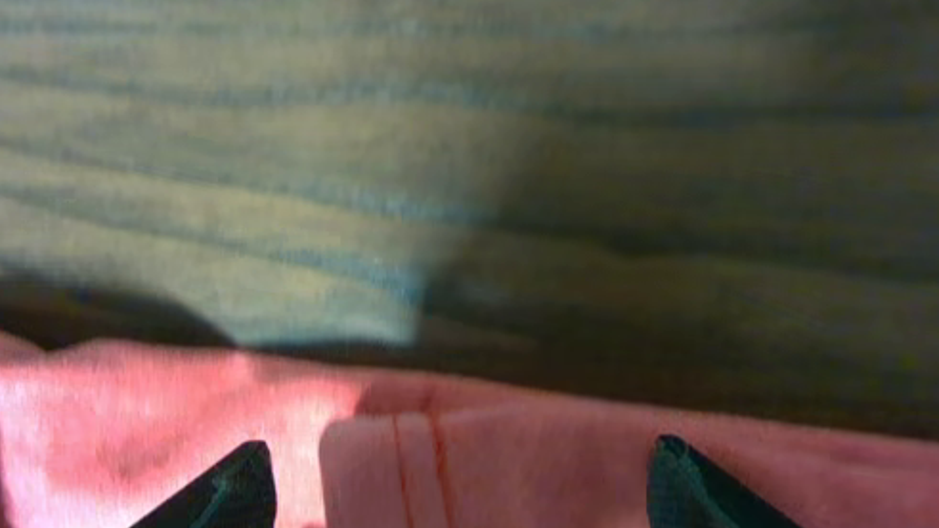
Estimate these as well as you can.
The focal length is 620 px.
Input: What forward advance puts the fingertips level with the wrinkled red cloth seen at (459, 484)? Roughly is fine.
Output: Close to 2 centimetres.
